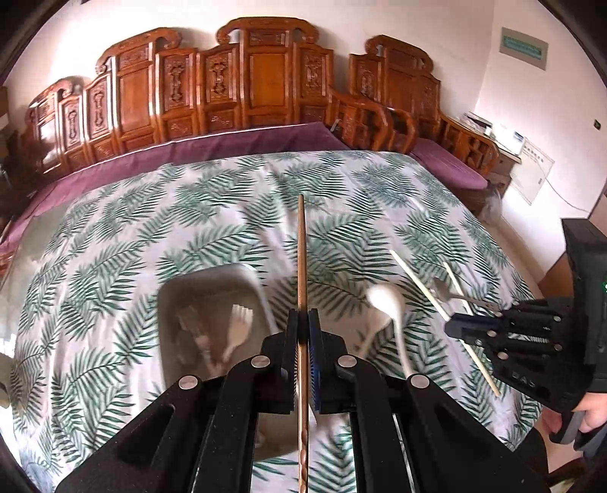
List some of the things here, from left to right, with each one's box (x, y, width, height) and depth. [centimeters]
gray plastic tray: [157, 264, 121, 123]; 27.2 cm
white plastic fork: [222, 304, 31, 60]; 25.6 cm
carved wooden sofa: [349, 35, 149, 178]; 98.7 cm
white plastic spoon: [366, 283, 51, 95]; 28.5 cm
purple seat cushion: [410, 138, 77, 52]; 88.1 cm

